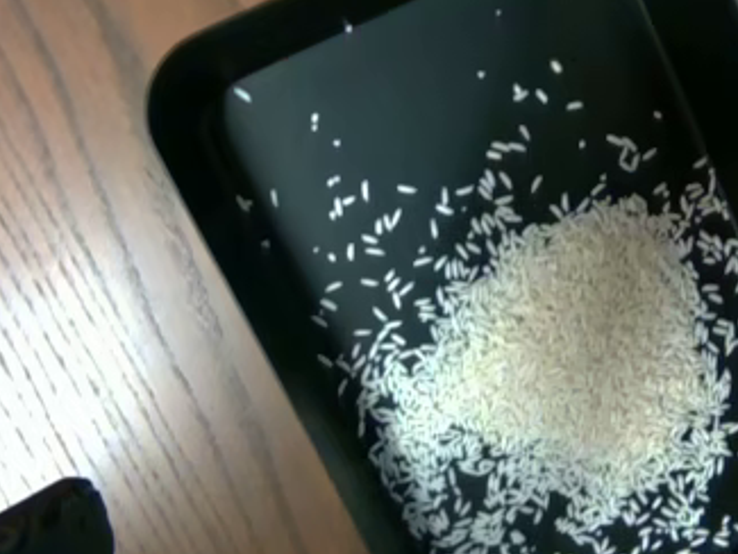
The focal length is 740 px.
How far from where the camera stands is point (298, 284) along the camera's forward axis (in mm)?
265

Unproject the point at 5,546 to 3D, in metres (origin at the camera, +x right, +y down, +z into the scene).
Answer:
(-0.037, 0.028, 0.081)

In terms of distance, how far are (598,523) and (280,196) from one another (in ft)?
0.566

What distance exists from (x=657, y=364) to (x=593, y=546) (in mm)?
75

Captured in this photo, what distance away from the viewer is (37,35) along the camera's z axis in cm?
25.5

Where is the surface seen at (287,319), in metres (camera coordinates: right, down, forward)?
(-0.028, 0.015, 0.266)

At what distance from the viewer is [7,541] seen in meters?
0.081

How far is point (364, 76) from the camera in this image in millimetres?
256

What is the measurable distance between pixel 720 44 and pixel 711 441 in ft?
0.495

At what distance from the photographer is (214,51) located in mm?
237

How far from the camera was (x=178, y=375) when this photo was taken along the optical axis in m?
0.271

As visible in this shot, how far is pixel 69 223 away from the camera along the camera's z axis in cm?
26.3

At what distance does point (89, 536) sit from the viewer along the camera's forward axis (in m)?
0.098

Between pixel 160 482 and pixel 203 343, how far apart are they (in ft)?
0.174

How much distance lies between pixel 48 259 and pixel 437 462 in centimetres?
15.5

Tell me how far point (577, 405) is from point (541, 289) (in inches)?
1.84

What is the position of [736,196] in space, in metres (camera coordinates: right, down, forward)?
(0.139, -0.030, 0.265)

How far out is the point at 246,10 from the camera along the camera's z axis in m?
0.254
